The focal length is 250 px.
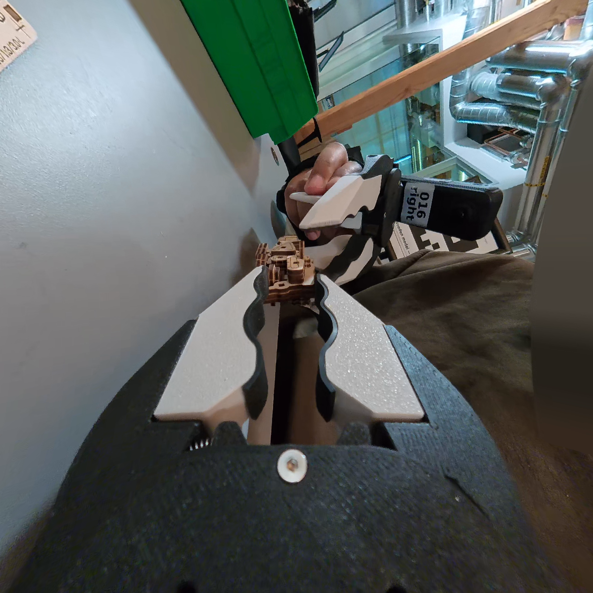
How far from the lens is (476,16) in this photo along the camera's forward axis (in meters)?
2.632

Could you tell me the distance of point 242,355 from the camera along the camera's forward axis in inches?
3.15

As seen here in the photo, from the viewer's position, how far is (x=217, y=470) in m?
0.049

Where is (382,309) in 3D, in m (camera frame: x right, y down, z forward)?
(0.115, 0.017, 0.330)

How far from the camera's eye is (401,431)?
0.060 m

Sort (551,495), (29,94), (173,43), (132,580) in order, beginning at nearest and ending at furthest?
(132,580)
(29,94)
(551,495)
(173,43)

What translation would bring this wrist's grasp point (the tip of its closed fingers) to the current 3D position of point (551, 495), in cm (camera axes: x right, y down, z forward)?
(17.2, 14.8, 1.5)

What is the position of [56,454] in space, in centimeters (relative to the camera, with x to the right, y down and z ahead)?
(-7.3, 4.8, 7.6)

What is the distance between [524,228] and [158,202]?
3476mm

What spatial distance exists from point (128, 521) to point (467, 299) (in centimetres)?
36.0

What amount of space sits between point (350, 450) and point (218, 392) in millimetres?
37

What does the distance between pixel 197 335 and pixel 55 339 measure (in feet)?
0.151

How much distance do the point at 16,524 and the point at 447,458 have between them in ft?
0.358

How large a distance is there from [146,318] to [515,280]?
1.277 feet

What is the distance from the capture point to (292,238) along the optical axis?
20.2 cm

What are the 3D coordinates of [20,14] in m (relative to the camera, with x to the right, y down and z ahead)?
(-0.114, -0.117, 0.103)

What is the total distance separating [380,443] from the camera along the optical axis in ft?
0.213

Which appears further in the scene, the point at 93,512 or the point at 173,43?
the point at 173,43

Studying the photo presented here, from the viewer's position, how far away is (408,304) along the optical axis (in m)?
0.325

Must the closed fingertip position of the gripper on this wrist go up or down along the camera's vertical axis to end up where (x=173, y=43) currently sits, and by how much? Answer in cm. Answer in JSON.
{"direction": "up", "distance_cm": 21.3}

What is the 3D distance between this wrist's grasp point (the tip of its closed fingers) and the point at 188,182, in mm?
110

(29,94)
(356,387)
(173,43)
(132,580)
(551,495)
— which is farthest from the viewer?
(173,43)

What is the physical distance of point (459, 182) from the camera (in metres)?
0.226

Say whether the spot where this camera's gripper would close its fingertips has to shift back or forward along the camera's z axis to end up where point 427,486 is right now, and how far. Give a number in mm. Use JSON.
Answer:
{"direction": "back", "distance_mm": 105}

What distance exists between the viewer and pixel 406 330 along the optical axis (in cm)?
30.1

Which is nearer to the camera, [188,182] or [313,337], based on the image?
[188,182]
